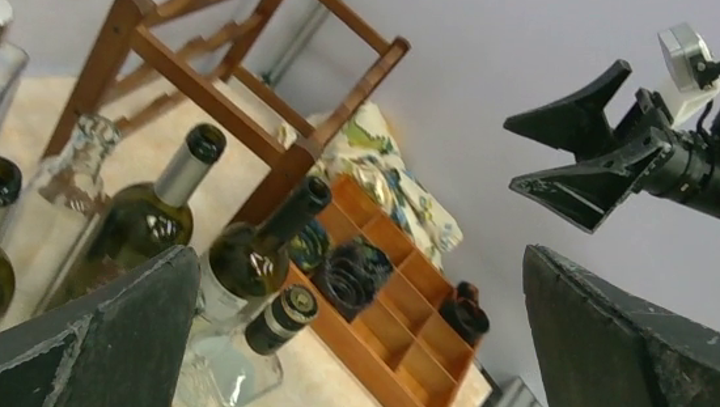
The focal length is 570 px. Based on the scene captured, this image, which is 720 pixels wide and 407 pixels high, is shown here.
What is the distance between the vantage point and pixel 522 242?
3.173ft

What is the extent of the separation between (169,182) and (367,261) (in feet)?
1.410

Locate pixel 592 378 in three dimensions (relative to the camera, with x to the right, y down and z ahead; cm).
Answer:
(4.2, 3.2, 10.3)

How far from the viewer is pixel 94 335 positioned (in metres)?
0.092

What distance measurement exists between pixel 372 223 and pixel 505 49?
35.9 cm

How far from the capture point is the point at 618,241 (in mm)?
868

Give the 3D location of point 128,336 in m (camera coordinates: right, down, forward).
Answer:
(-0.043, 0.025, 0.106)

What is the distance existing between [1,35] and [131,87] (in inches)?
11.79

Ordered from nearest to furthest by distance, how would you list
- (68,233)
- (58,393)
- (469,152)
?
(58,393), (68,233), (469,152)

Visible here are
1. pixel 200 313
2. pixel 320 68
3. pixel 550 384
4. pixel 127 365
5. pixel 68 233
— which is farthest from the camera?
pixel 320 68

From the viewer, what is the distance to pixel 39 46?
0.716 meters

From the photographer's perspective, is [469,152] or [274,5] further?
[469,152]

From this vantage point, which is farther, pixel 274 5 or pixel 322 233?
pixel 274 5

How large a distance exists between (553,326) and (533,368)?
0.951 m

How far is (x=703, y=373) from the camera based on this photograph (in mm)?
70

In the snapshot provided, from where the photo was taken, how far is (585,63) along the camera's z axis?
0.861m

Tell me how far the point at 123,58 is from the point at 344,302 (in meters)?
0.402

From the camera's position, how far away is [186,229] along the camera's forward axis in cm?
46.7

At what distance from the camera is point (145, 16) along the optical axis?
51.2 cm

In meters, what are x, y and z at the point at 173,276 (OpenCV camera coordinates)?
(-0.043, 0.017, 0.129)

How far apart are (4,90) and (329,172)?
640 millimetres

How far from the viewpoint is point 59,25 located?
0.711 m
